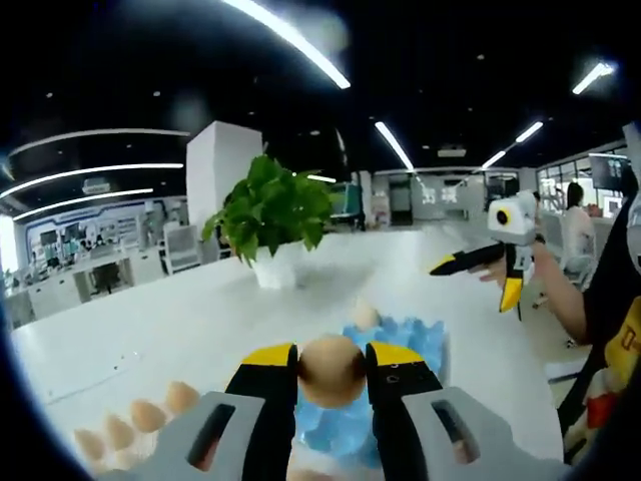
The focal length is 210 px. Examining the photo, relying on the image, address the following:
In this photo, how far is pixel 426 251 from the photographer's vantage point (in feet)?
2.857

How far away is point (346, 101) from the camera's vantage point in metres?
3.011

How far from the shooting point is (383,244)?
1.131 metres

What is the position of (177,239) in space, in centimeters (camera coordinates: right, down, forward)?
(-185.8, -5.3, 215.2)

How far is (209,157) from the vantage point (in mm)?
2696

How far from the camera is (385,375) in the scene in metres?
0.072

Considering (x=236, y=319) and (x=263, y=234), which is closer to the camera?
(x=236, y=319)

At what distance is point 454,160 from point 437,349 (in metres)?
6.159

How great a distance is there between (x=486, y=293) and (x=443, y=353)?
0.854ft

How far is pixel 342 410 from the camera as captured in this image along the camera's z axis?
0.485 feet

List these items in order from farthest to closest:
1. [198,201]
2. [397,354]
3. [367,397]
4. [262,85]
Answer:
1. [198,201]
2. [262,85]
3. [367,397]
4. [397,354]

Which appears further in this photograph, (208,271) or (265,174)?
(208,271)

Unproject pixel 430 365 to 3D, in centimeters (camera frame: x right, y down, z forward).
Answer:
(11.6, 13.7, 19.2)

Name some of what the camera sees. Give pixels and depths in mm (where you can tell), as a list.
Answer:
- potted green plant (268, 215): 445 mm
- white table (151, 321)
- brown egg (332, 372): 87 mm
- blue egg tray (401, 341)

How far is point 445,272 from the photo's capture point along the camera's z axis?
0.286m

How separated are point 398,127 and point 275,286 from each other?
4512mm

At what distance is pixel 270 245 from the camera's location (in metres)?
0.468

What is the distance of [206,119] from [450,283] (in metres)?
3.908
